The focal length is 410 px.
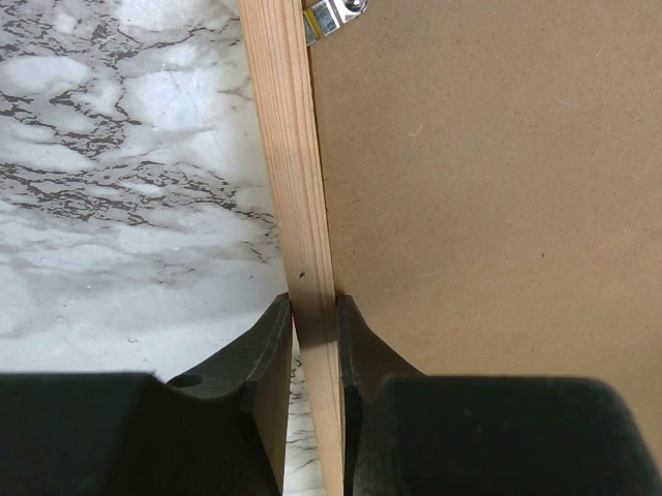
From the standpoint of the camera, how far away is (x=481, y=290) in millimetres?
165

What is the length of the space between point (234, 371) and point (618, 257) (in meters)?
0.166

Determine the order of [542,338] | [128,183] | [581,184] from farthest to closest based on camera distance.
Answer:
[542,338] > [581,184] > [128,183]

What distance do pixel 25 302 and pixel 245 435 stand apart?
12.4 centimetres

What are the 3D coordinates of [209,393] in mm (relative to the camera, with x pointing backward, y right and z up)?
(-64, -20, -22)

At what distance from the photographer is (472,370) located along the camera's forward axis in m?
0.187

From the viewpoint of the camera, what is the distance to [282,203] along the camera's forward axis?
12.7cm

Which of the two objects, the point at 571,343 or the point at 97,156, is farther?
the point at 571,343

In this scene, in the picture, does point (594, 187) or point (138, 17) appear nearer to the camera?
point (138, 17)

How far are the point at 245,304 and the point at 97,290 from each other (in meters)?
0.052

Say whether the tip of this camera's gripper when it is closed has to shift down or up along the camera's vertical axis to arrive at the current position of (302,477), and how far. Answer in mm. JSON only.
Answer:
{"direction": "down", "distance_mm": 102}

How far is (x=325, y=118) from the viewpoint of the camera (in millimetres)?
125

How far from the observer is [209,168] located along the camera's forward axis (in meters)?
0.130

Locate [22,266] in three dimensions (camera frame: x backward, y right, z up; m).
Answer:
(-0.134, -0.104, -0.004)

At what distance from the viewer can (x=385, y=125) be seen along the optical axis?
0.128 meters

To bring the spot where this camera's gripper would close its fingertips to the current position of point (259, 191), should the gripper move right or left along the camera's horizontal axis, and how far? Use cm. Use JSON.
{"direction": "left", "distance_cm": 1.9}

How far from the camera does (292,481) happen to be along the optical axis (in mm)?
215

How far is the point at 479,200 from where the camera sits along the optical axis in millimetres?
145

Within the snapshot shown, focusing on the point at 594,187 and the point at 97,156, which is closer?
the point at 97,156

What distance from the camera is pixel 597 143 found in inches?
5.59

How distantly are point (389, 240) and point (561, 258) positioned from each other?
74 mm

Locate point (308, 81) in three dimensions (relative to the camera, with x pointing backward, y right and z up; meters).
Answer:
(-0.113, -0.007, 0.048)

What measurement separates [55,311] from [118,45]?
9.4cm

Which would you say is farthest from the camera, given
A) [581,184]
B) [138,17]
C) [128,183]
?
[581,184]

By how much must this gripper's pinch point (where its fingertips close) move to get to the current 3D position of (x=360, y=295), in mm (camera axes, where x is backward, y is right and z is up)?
(-8, 17, 3)

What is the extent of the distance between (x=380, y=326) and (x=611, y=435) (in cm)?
13.5

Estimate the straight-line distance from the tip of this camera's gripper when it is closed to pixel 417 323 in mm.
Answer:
46
